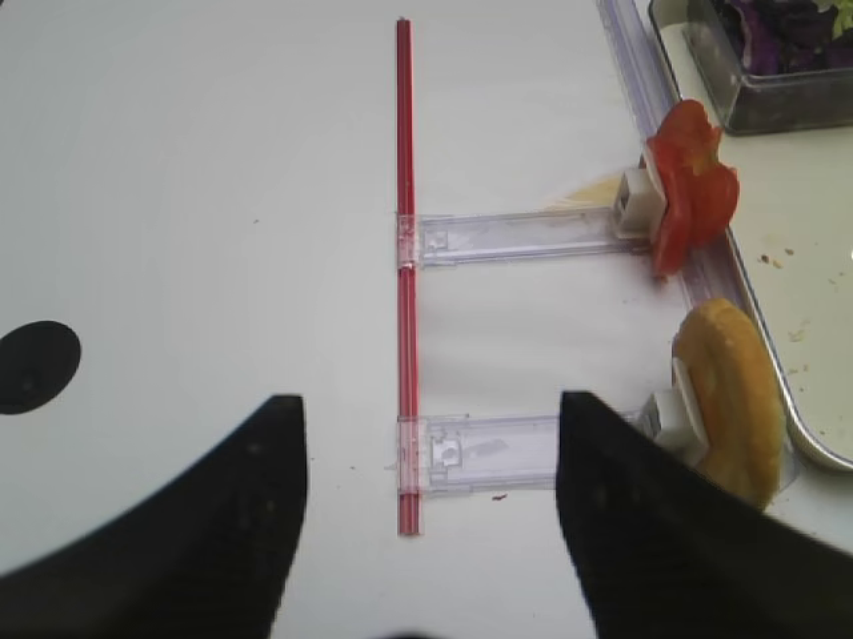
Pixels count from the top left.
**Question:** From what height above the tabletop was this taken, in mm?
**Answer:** 326

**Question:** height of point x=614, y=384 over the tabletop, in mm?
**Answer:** 0

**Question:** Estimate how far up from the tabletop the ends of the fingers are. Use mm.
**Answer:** 209

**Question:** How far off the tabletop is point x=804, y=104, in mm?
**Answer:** 23

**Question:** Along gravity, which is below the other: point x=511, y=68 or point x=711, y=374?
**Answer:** point x=511, y=68

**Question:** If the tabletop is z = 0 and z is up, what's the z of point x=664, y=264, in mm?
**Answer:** 26

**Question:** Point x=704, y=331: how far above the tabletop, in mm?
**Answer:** 78

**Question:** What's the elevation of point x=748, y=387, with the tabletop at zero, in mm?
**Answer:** 90

